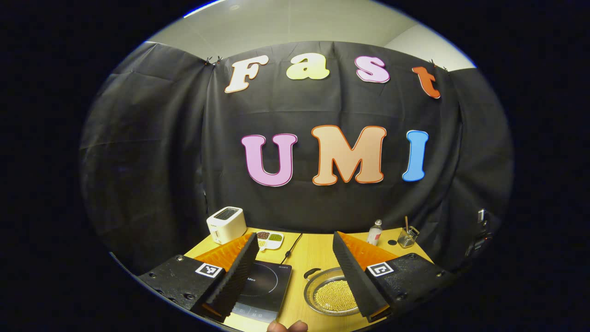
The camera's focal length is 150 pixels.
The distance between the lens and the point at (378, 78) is 54 centimetres.
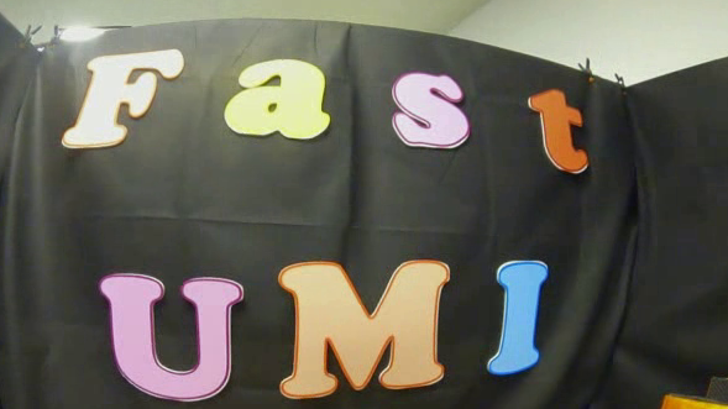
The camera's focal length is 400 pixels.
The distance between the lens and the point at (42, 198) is 69 centimetres.
